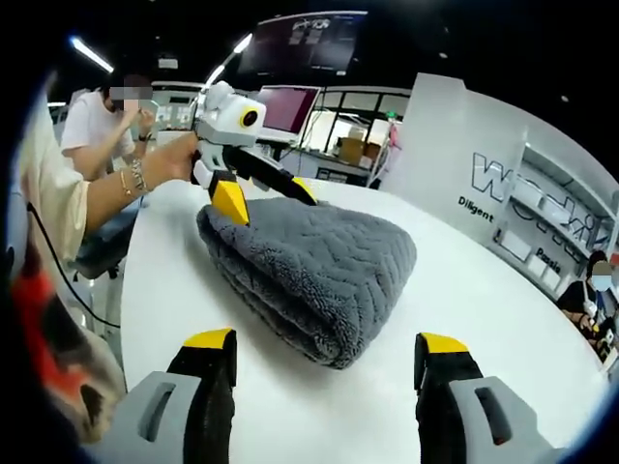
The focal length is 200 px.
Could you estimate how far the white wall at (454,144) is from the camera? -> 7 feet or so.
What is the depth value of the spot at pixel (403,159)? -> I'd say 8 feet.
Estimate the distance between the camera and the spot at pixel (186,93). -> Roughly 12 feet from the viewpoint.
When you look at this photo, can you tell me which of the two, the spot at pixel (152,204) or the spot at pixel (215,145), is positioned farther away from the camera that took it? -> The spot at pixel (152,204) is more distant.
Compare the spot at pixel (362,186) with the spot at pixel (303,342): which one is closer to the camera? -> The spot at pixel (303,342) is the nearer one.
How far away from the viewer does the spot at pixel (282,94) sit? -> The spot at pixel (282,94) sits about 2 feet away.
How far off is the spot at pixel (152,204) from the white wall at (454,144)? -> I'd say 9 feet.
